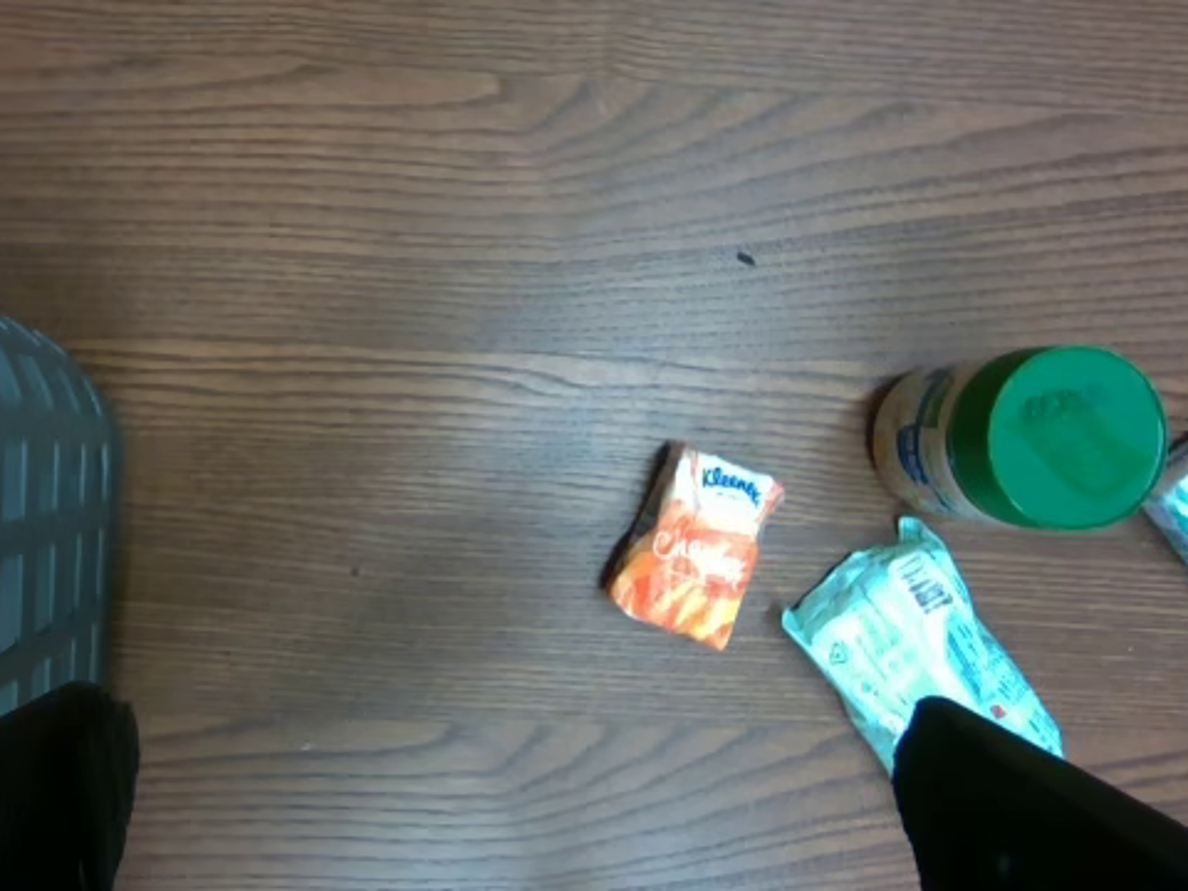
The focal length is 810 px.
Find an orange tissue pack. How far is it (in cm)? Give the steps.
Location: (691, 545)
Edge pixels: (661, 628), (723, 461)
Size in the image = √((723 − 661)² + (628 − 461)²) = 178 px
True size ≈ 7.3 cm
Distance = focal length × true size / size in the image = 810 × 7.3 / 178 = 33.2 cm
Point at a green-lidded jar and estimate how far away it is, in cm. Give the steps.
Location: (1020, 436)
Edge pixels: (1019, 352), (1019, 525)
Size in the image = 525 − 352 = 173 px
True size ≈ 6.1 cm
Distance = focal length × true size / size in the image = 810 × 6.1 / 173 = 28.6 cm
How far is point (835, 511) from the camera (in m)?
0.360
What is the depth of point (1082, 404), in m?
0.277
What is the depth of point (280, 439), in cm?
35.0
